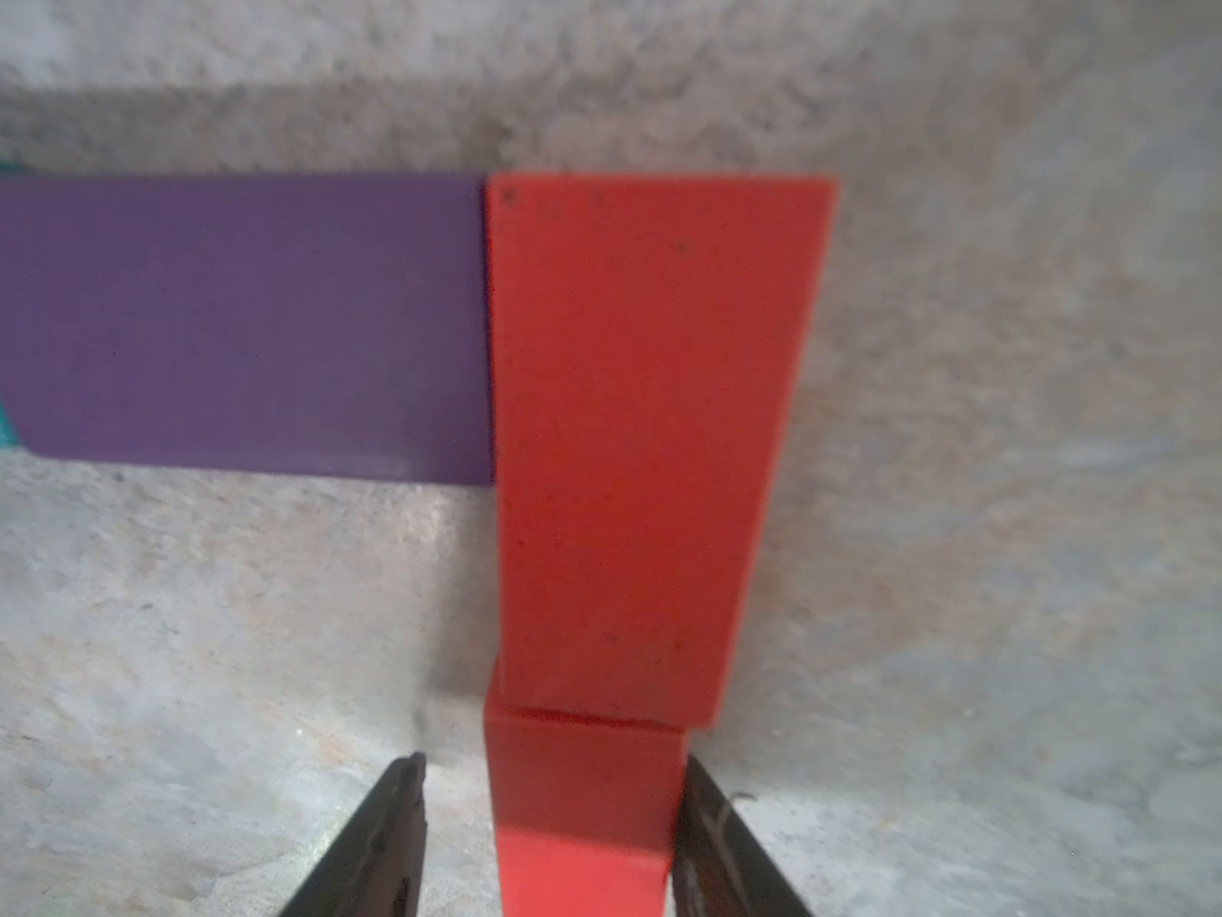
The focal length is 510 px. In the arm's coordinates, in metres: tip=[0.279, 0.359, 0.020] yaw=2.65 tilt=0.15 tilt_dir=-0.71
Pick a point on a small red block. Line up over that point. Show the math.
Small red block: at (585, 786)
Where the gripper would land: (546, 774)
Offset right in the image: about 0.007 m
Offset up in the image: about 0.013 m (measured in the arm's xy plane; from this camera angle, the point appears below the landing spot)
Image right, in the arm's axes = (cos(yaw), sin(yaw)) = (cos(2.65), sin(2.65)) = (-0.882, 0.472)
Image up, in the arm's axes = (-sin(yaw), cos(yaw)) = (-0.472, -0.882)
Move = offset right * image right + offset up * image up = 0.007 * (-0.882, 0.472) + 0.013 * (-0.472, -0.882) = (-0.012, -0.008) m
Goal = tip + move = (0.279, 0.359) + (-0.012, -0.008) = (0.267, 0.351) m
Distance to move = sqrt((-0.012)^2 + (-0.008)^2) = 0.014 m
Lined up already (within 0.02 m)? 0.014 < 0.02, so yes
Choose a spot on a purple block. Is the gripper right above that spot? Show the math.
Purple block: at (227, 325)
Where the gripper would land: (546, 774)
Offset right in the image: about -0.032 m
Offset up in the image: about 0.077 m
Image right, in the arm's axes = (cos(yaw), sin(yaw)) = (cos(2.65), sin(2.65)) = (-0.882, 0.472)
Image up, in the arm's axes = (-sin(yaw), cos(yaw)) = (-0.472, -0.882)
Move = offset right * image right + offset up * image up = -0.032 * (-0.882, 0.472) + 0.077 * (-0.472, -0.882) = (-0.008, -0.083) m
Goal = tip + move = (0.279, 0.359) + (-0.008, -0.083) = (0.271, 0.276) m
Distance to move = sqrt((-0.008)^2 + (-0.083)^2) = 0.083 m
Lined up (within 0.02 m)? 0.083 >= 0.02, so no
